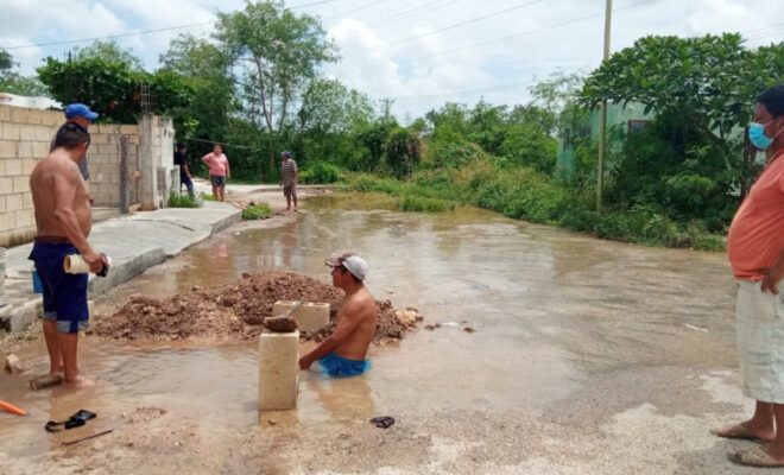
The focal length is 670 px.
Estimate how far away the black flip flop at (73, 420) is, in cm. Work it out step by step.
Edges: (45, 430), (95, 412)
True size ≈ 32.7 cm
Apparent size = √((95 - 45)² + (430 - 412)²) = 53 px
Depth = focal length · true size / apparent size = 670 · 32.7 / 53 = 413.4 cm
